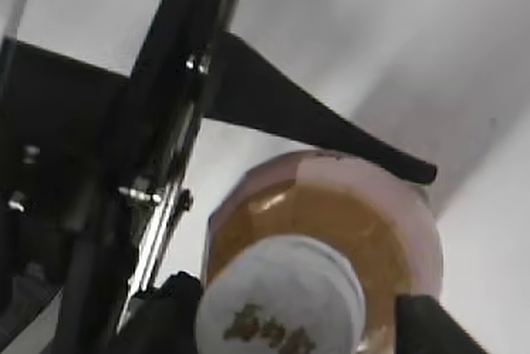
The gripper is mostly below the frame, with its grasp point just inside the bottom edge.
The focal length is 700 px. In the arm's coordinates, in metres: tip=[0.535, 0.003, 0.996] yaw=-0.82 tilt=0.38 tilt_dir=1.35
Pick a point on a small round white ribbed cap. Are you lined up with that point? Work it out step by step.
Small round white ribbed cap: pixel (282, 316)
Where the gripper would land: (286, 352)
Offset right in the image ≈ -0.001 m
Offset up in the image ≈ 0.006 m
Image right, in the arm's axes = (cos(yaw), sin(yaw)) = (cos(-0.82), sin(-0.82)) = (0.682, -0.731)
Image up, in the arm's axes = (-sin(yaw), cos(yaw)) = (0.731, 0.682)
Move = offset right × image right + offset up × image up = -0.001 × (0.682, -0.731) + 0.006 × (0.731, 0.682) = (0.004, 0.005) m
Goal = tip + move = (0.535, 0.003) + (0.004, 0.005) = (0.539, 0.008) m
Distance to move = √(0.004² + 0.005²) = 0.006 m
Lined up (within 0.02 m)? 0.006 < 0.02, so yes
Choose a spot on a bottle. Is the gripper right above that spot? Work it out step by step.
Bottle: pixel (367, 235)
Where the gripper would land: (286, 352)
Offset right in the image ≈ 0.010 m
Offset up in the image ≈ 0.015 m
Image right, in the arm's axes = (cos(yaw), sin(yaw)) = (cos(-0.82), sin(-0.82)) = (0.682, -0.731)
Image up, in the arm's axes = (-sin(yaw), cos(yaw)) = (0.731, 0.682)
Move = offset right × image right + offset up × image up = 0.010 × (0.682, -0.731) + 0.015 × (0.731, 0.682) = (0.018, 0.003) m
Goal = tip + move = (0.535, 0.003) + (0.018, 0.003) = (0.553, 0.006) m
Distance to move = √(0.018² + 0.003²) = 0.018 m
Lined up (within 0.02 m)? 0.018 < 0.02, so yes
